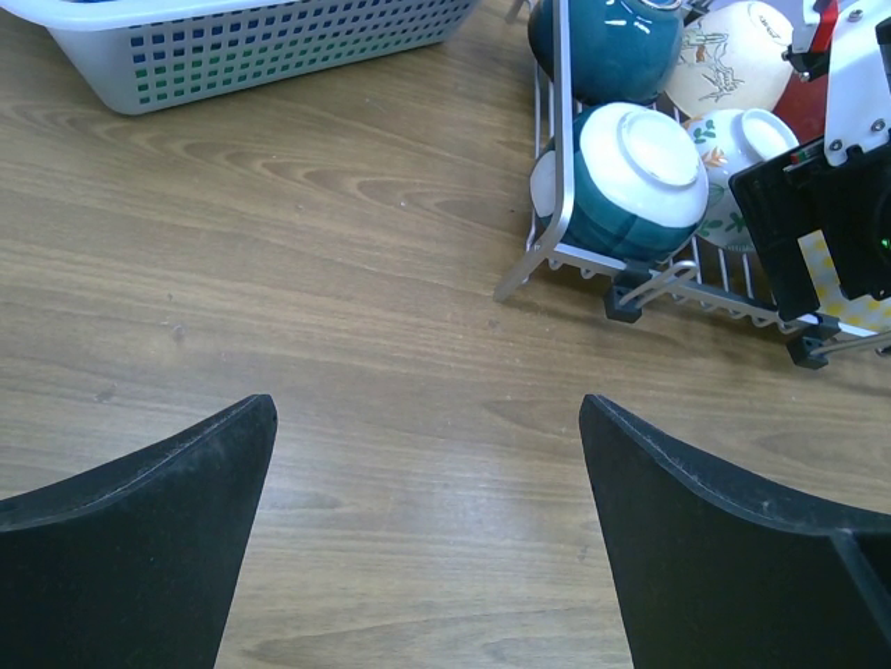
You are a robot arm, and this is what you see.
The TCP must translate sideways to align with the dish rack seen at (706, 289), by 6.8 in right.
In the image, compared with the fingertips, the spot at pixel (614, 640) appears lower.
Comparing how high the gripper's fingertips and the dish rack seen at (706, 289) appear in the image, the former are lower.
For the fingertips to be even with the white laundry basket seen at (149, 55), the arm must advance 8.8 in.
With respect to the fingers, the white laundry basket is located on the left.
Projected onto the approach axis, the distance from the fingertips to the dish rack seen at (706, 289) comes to 6.6 in.
